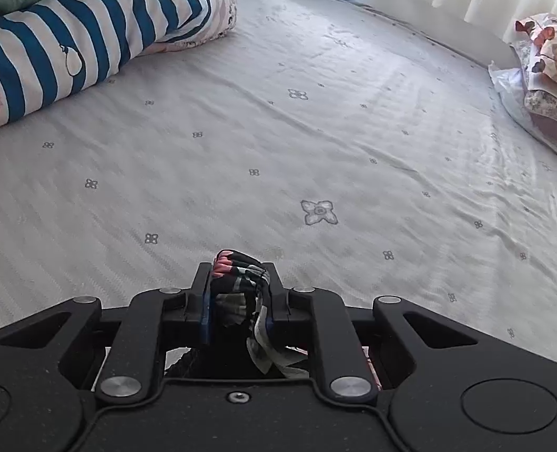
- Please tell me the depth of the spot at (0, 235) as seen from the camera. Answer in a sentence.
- In camera coordinates, the spot at (0, 235) has a depth of 0.264 m.
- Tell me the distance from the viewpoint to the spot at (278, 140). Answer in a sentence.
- The spot at (278, 140) lies at roughly 0.482 m from the camera.
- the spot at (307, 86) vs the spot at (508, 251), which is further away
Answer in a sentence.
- Of the pair the spot at (307, 86) and the spot at (508, 251), the one farther out is the spot at (307, 86).
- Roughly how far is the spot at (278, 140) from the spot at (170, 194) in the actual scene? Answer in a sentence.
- As the crow flies, the spot at (278, 140) to the spot at (170, 194) is 0.177 m.
